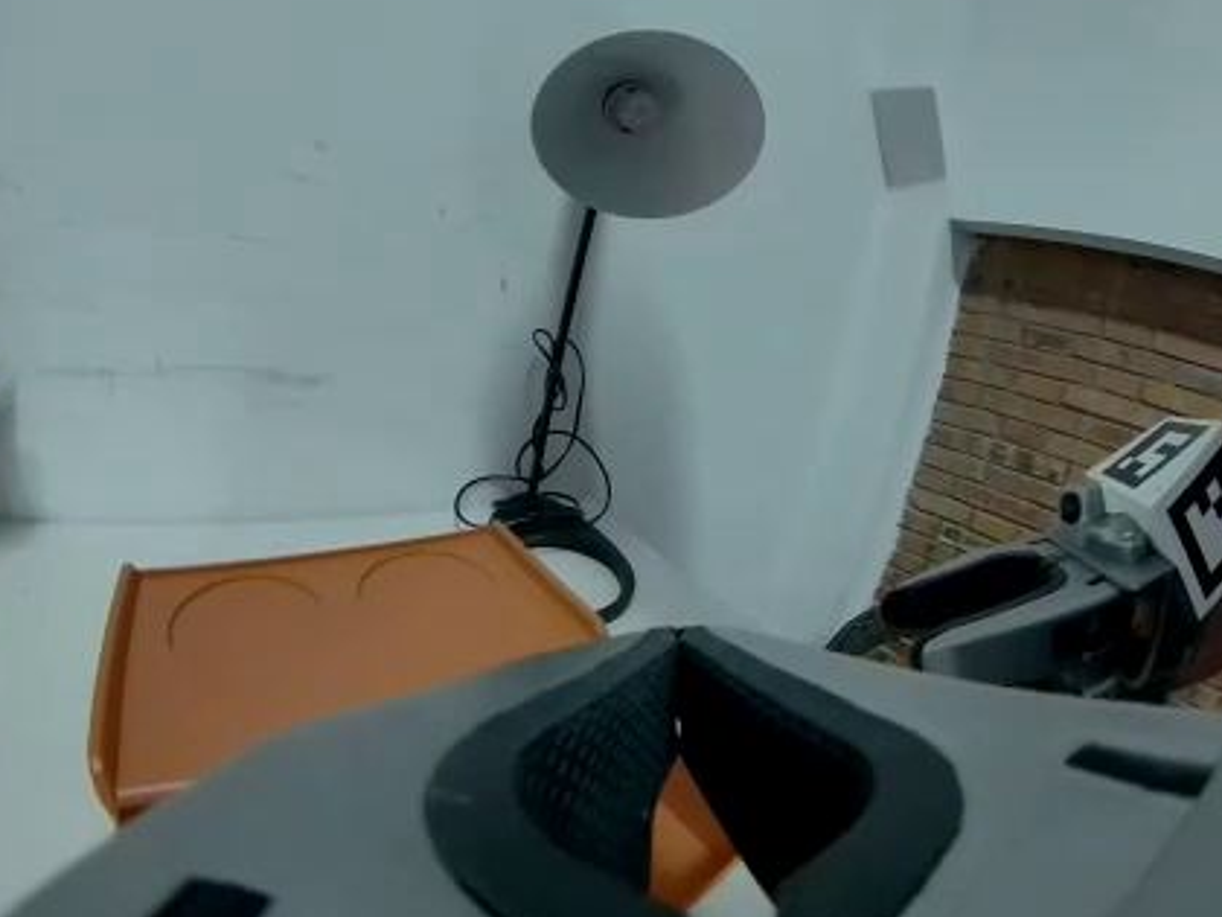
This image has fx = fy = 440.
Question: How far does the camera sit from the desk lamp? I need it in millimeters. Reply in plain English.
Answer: Measured from the camera, the desk lamp is 251 mm away.

